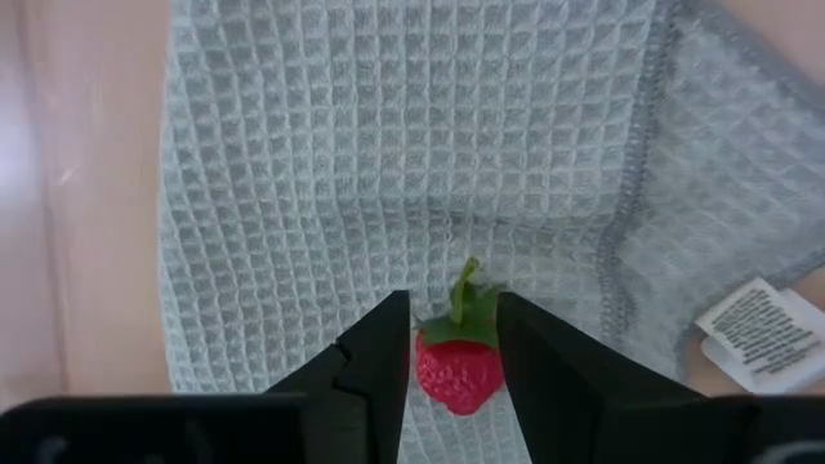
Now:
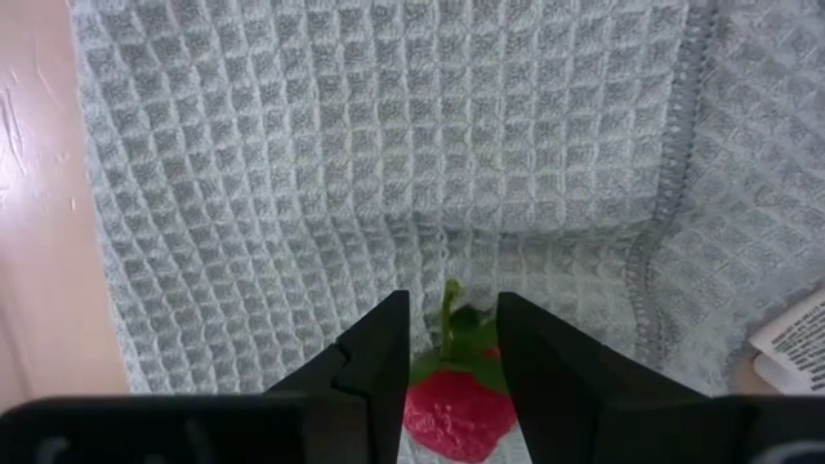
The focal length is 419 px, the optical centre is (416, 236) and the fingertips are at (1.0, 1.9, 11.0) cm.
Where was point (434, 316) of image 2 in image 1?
[436, 289]
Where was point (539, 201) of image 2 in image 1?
[528, 193]
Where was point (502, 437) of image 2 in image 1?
[492, 394]
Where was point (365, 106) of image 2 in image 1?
[394, 110]
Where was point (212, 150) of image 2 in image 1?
[266, 138]
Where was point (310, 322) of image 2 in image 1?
[329, 292]
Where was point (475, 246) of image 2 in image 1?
[474, 231]
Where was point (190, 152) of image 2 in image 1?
[247, 139]
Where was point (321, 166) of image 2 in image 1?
[355, 156]
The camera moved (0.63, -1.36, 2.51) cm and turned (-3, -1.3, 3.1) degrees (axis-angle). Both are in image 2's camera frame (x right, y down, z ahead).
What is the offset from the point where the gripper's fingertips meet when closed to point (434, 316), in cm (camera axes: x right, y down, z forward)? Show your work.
In image 1: (436, 289)
Lens distortion: small
Without the rotation = (436, 289) rotated by (3, 1.3, -3.1) degrees = (448, 265)
Disparity in y = 265 - 316 = -51 px
Pixels from centre = 265 - 236 = 29 px
Depth = (focal length * move down - pixels from centre * move ahead) / disparity = (419 * (-1.36) - 29 * 2.51) / (-51) = (-569.84 - 72.79) / (-51) = -642.63 / (-51) = 12.6 cm
Right of the camera = (x - centre x) * depth / focal length = (434 - 416) * 12.6 / 419 = 0.5 cm
Down from the camera = (y - centre y) * depth / focal length = (316 - 236) * 12.6 / 419 = 2.4 cm
Offset = (right, down, depth) - fingertips = (0.5, 2.4, 12.6) - (1.0, 1.9, 11.0) = (-0.5, 0.5, 1.6) cm
Between the fingers? maybe
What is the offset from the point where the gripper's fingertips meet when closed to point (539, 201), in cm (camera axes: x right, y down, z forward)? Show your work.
In image 1: (528, 193)
Lens distortion: small
Without the rotation = (528, 193) rotated by (3, 1.3, -3.1) degrees = (536, 164)
Disparity in y = 164 - 201 = -37 px
Pixels from centre = 164 - 236 = -72 px
Depth = (focal length * move down - pixels from centre * move ahead) / disparity = (419 * (-1.36) - (-72) * 2.51) / (-37) = (-569.84 - (-180.72)) / (-37) = -389.12 / (-37) = 10.5 cm
Right of the camera = (x - centre x) * depth / focal length = (539 - 416) * 10.5 / 419 = 3.1 cm
Down from the camera = (y - centre y) * depth / focal length = (201 - 236) * 10.5 / 419 = -0.9 cm
Offset = (right, down, depth) - fingertips = (3.1, -0.9, 10.5) - (1.0, 1.9, 11.0) = (2.1, -2.8, -0.5) cm
Between the fingers? no
